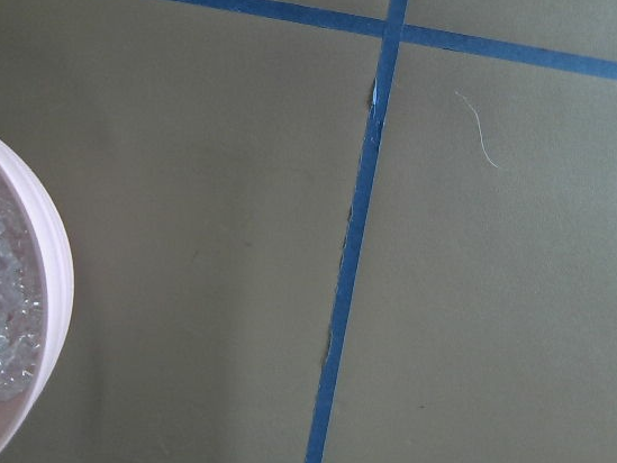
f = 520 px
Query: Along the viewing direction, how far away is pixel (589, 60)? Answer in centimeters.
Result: Approximately 30.5 centimeters.
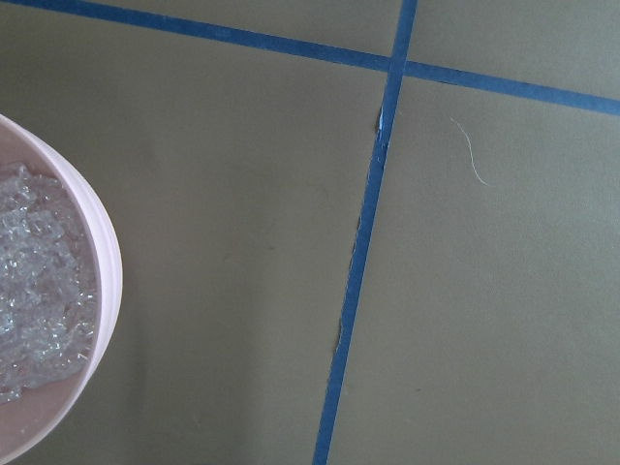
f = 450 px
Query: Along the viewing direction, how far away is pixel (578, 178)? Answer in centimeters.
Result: Approximately 31.1 centimeters.
